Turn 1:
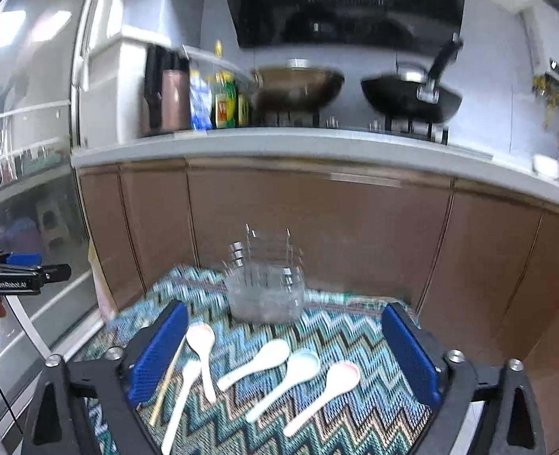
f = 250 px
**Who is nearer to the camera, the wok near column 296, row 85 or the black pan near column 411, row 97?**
the black pan

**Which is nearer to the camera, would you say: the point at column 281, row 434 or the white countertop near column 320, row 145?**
the point at column 281, row 434

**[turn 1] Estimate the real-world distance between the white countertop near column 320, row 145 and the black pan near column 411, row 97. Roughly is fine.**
33 centimetres

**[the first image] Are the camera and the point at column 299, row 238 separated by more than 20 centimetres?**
yes

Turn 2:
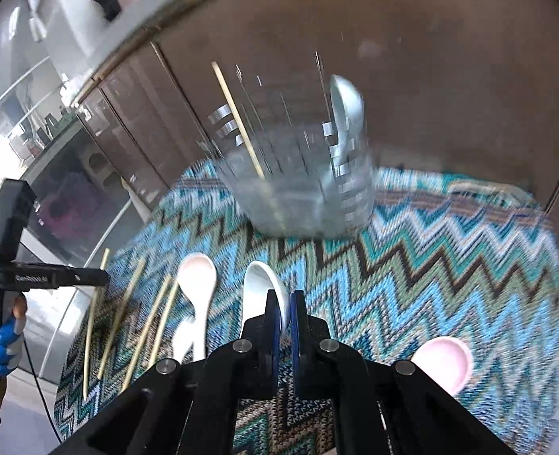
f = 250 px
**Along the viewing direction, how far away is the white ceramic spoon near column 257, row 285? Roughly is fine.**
17 centimetres

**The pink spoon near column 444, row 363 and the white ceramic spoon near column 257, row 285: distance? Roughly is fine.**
16 centimetres

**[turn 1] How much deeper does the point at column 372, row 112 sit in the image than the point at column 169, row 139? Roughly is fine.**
37 centimetres

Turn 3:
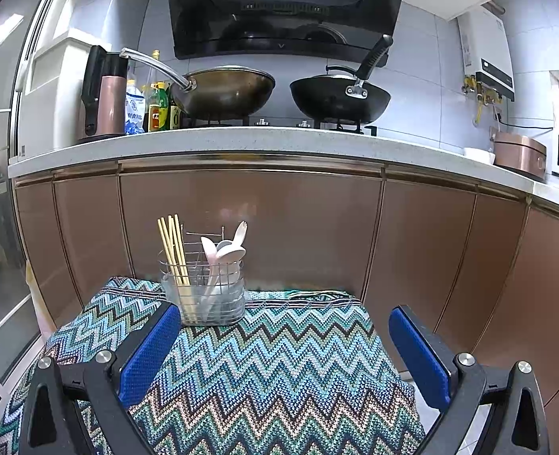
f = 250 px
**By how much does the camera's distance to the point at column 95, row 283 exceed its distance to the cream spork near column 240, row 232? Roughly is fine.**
15 centimetres

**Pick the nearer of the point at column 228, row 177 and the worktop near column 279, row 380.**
the worktop near column 279, row 380

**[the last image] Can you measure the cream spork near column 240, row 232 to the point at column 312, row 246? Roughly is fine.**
18 centimetres

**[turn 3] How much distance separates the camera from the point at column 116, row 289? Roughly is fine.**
47 centimetres

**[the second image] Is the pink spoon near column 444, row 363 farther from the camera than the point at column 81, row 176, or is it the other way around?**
the point at column 81, row 176

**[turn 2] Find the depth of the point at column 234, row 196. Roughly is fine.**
24 centimetres

